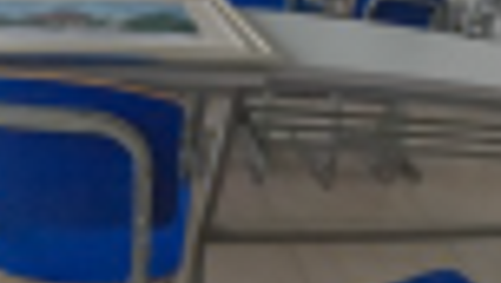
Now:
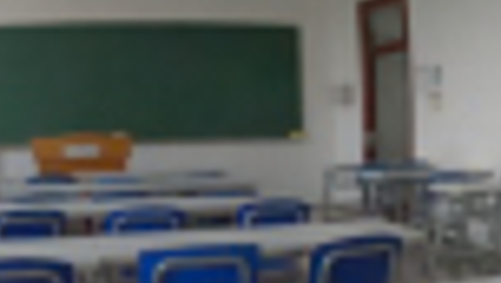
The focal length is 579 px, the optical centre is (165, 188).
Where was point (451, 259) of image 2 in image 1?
hidden
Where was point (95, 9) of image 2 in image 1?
out of view
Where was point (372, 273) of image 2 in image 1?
[416, 18]
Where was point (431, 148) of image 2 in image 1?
out of view
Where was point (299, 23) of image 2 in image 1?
out of view
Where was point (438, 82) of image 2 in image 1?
out of view
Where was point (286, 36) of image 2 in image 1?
out of view
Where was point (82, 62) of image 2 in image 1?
out of view
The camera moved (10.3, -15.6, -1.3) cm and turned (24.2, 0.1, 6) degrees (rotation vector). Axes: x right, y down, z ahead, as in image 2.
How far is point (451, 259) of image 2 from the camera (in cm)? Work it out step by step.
Same point in image 1: hidden, so can't triangulate
Estimated depth ≈ 415.0 cm
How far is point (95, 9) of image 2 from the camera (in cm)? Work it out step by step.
Same point in image 1: out of view, so can't triangulate
Estimated depth ≈ 662.1 cm
